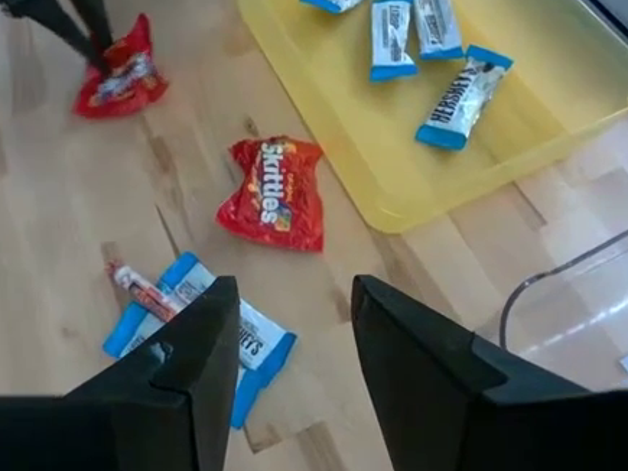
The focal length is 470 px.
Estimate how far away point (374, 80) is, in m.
0.35
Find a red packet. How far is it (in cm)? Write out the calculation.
Pixel: (116, 96)
Edge pixels: (105, 59), (150, 102)
Span in pixels = sqrt((150 - 105)**2 + (102 - 59)**2) = 62 px
Physical span ~ 4.8 cm
Depth = focal length * physical span / span in pixels = 470 * 4.8 / 62 = 36.4 cm
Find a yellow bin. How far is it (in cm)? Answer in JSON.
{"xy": [578, 81], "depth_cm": 32.4}
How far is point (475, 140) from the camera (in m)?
0.34
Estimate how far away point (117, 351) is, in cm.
27.4
